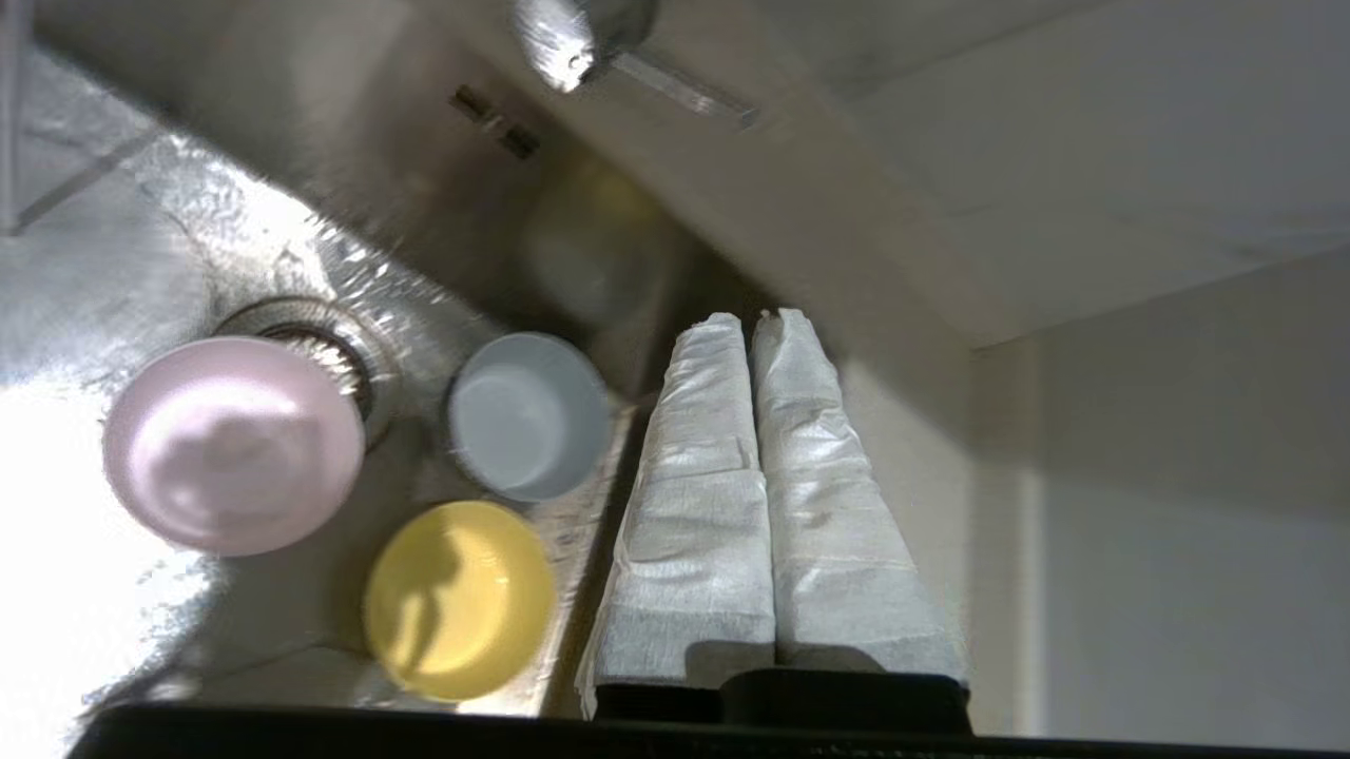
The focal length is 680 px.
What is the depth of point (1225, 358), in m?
0.474
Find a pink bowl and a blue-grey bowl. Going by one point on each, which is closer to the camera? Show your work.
Pink bowl: pixel (234, 443), depth ≈ 40.8 cm
Blue-grey bowl: pixel (527, 415), depth ≈ 54.0 cm
Depths: 40.8 < 54.0
Closer to the camera: pink bowl
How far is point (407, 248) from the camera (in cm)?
48.6
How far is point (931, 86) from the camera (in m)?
0.415
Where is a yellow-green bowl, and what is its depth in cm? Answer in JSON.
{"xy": [461, 600], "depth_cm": 46.7}
